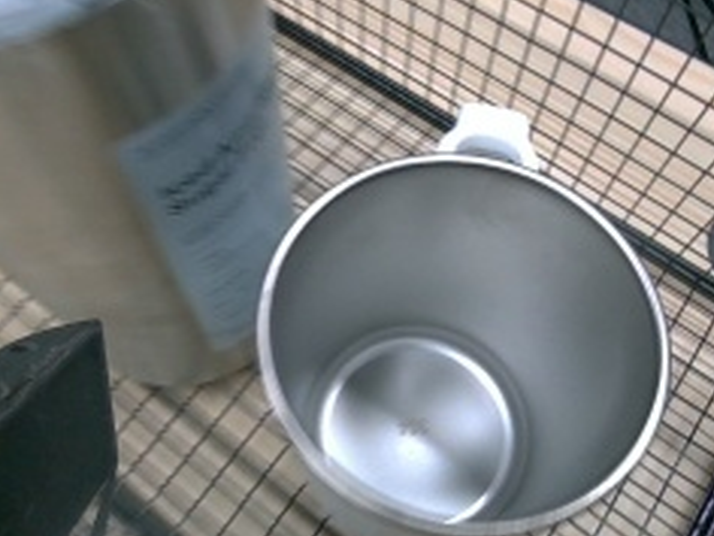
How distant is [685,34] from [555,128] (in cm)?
115.5

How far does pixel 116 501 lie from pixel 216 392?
0.163ft

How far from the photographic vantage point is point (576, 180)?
0.29 meters

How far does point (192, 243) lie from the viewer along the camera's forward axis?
0.15 metres

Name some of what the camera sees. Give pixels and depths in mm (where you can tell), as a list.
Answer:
- tumbler [65,128]: 108 mm
- mug [464,349]

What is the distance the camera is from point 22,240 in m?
0.14

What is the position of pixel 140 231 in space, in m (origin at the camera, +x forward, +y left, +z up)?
(0.139, 0.045, 0.007)

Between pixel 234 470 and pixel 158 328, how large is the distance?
2.90 inches

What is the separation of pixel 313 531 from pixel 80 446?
16.0 centimetres

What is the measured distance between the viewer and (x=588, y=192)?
28.6 centimetres

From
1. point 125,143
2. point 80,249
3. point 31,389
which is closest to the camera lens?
point 31,389

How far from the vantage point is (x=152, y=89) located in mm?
111

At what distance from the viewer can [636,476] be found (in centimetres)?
22.9

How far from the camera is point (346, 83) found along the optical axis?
309mm

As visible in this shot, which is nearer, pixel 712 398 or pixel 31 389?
pixel 31 389

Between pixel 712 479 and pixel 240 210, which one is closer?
pixel 240 210

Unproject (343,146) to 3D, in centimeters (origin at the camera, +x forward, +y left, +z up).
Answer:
(29.3, 0.6, 5.3)

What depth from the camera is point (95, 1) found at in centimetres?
9.4
